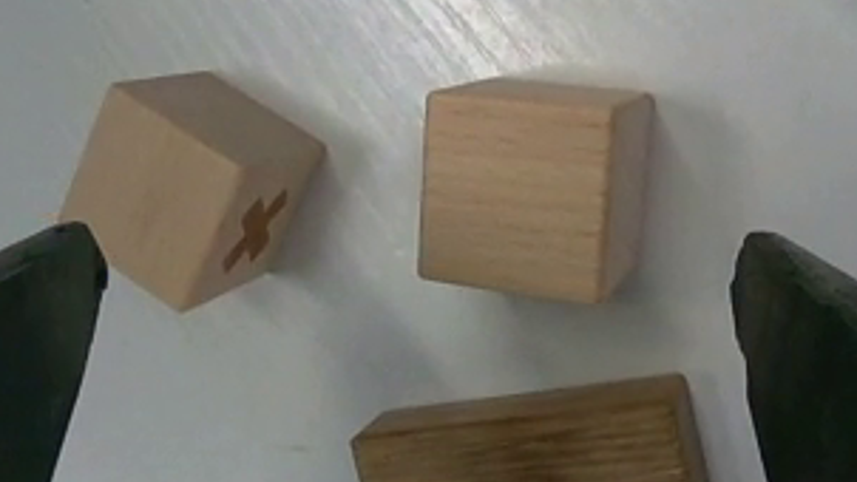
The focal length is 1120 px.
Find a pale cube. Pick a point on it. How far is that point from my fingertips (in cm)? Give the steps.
Where the fingertips would meet: pixel (412, 254), depth ~ 14.9 cm
Pale cube: pixel (194, 185), depth ~ 18.8 cm
Ahead = object depth - fingertip depth = 18.8 - 14.9 = 3.9 cm
Right of the fingertips ~ -3.8 cm
Down from the fingertips ~ -0.7 cm
Distance = sqrt(ahead**2 + right**2 + down**2) = sqrt(3.9**2 + (-3.8)**2 + (-0.7)**2) = 5.5 cm
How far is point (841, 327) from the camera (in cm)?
10.8
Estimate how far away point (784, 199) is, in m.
0.182
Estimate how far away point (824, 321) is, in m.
0.112
